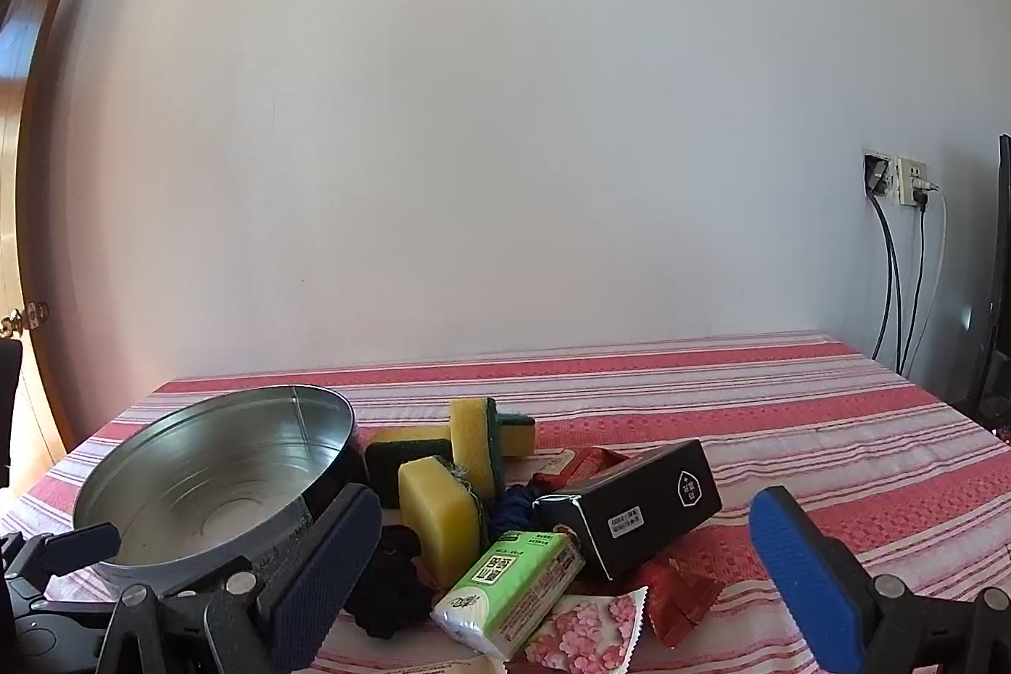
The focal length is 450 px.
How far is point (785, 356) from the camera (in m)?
0.57
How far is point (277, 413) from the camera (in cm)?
37.8
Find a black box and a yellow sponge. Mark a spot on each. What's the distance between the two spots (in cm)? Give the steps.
Black box: at (650, 499), depth ≈ 23.3 cm
Yellow sponge: at (473, 417), depth ≈ 28.9 cm
Gap across the image ≈ 11.4 cm
Depth gap = 28.9 - 23.3 = 5.6 cm
Straight-line distance = sqrt(gap across the image^2 + depth gap^2) = sqrt(11.4^2 + 5.6^2) = 12.7 cm
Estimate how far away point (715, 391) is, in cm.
48.4
